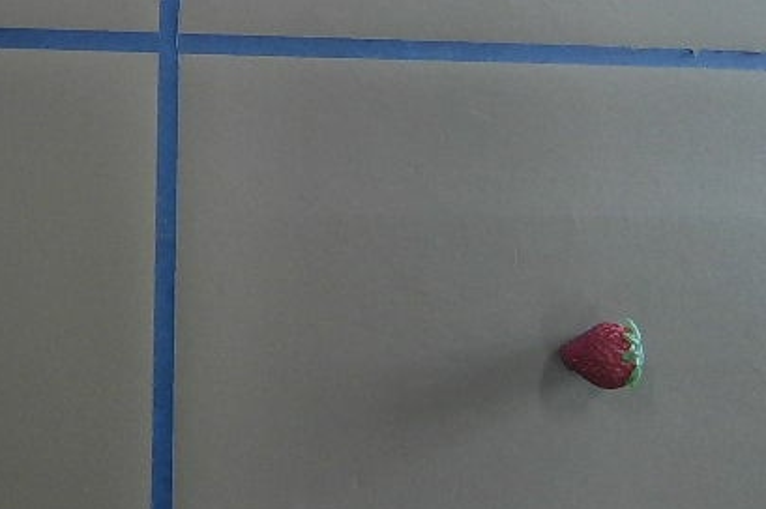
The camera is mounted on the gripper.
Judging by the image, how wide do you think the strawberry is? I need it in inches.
1.4

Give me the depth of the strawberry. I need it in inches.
16.0

